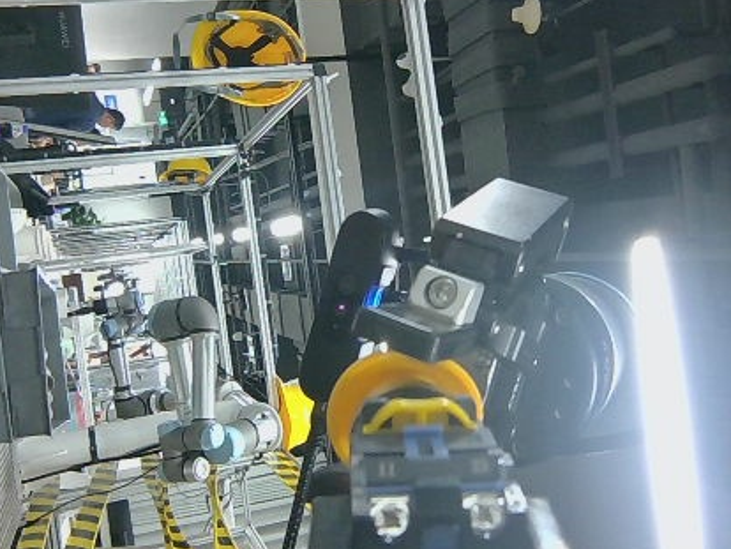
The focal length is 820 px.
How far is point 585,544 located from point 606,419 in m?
0.07

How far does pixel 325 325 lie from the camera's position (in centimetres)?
33.1

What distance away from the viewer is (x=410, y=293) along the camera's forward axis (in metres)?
0.22

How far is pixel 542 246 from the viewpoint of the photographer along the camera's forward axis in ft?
0.78

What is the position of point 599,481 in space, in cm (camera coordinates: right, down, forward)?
(11.4, 10.0, 40.0)

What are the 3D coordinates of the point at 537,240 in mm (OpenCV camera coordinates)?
(48, -9, 229)

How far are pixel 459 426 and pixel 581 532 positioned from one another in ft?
0.82

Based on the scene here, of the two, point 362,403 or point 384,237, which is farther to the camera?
point 384,237

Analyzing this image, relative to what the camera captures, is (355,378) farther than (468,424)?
Yes

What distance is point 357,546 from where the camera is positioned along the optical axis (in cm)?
13.2

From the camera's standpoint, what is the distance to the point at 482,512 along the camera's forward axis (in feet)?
0.44

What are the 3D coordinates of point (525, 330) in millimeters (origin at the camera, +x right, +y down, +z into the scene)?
(49, 17, 249)

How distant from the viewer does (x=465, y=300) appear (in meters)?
0.20

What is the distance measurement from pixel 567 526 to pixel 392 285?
14.8 centimetres

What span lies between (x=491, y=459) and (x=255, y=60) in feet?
6.22

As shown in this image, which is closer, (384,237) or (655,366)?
(384,237)

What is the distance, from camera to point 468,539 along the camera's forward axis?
13.2 centimetres

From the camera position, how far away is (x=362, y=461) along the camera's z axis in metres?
0.15

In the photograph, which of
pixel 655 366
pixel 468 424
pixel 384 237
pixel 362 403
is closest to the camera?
pixel 468 424

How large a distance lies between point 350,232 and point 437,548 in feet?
0.69

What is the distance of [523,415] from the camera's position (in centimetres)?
29.7

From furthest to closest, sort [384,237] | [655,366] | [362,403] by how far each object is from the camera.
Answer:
[655,366]
[384,237]
[362,403]
